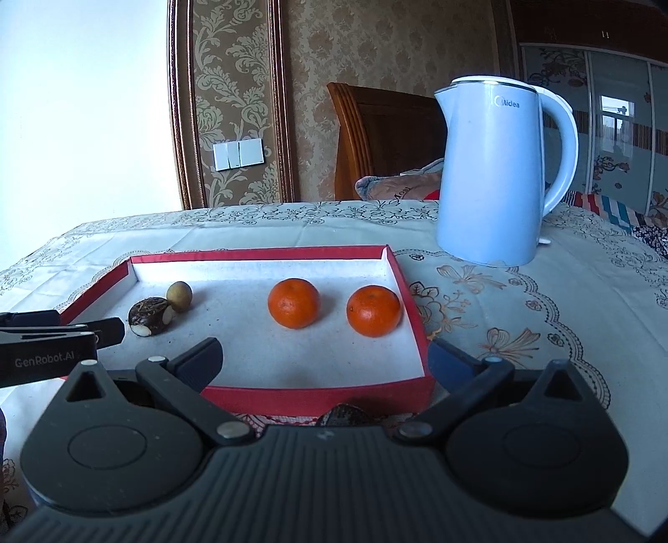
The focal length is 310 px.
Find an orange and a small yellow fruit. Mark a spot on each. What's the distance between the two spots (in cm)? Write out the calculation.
Orange: pixel (374, 308), depth ≈ 23.0 cm
Small yellow fruit: pixel (179, 295), depth ≈ 27.8 cm
Difference in the image plane ≈ 17.7 cm
Depth difference = 27.8 − 23.0 = 4.8 cm
Total distance = √(difference in the image plane² + depth difference²) = √(17.7² + 4.8²) = 18.3 cm
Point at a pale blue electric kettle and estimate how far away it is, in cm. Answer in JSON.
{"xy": [495, 202], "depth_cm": 32.3}
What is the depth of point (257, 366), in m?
0.215
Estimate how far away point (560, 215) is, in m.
0.523
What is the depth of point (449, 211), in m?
0.374
